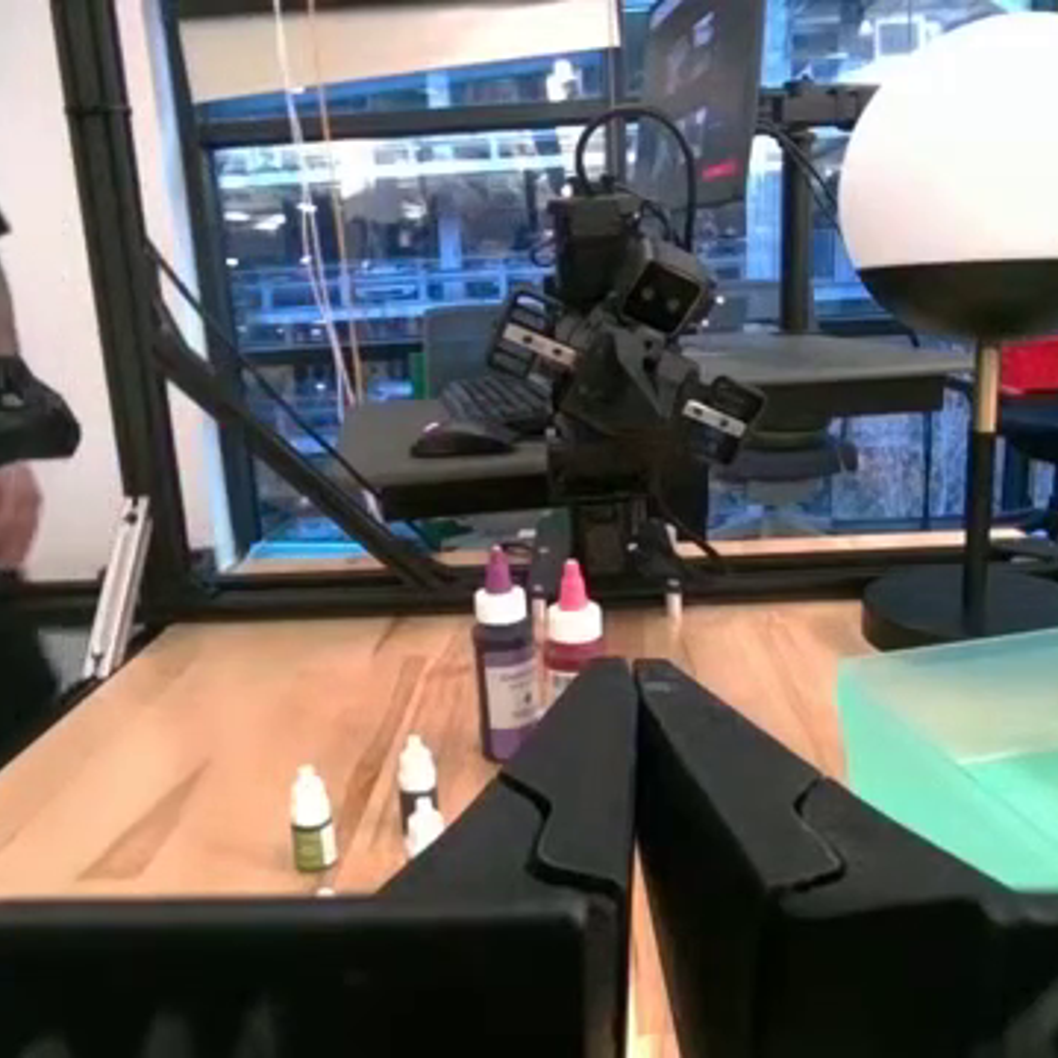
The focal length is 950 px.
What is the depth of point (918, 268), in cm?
57.7
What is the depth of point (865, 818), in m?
0.067
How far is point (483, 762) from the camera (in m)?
0.525
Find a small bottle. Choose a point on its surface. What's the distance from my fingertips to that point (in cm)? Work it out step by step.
Where the fingertips would meet: pixel (631, 695), depth ≈ 10.9 cm
Small bottle: pixel (312, 821), depth ≈ 43.1 cm
Forward = object depth - fingertip depth = 43.1 - 10.9 = 32.2 cm
Right of the fingertips ≈ -11.3 cm
Down from the fingertips ≈ 11.3 cm
Distance = √(forward² + right² + down²) = √(32.2² + (-11.3)² + 11.3²) = 35.9 cm
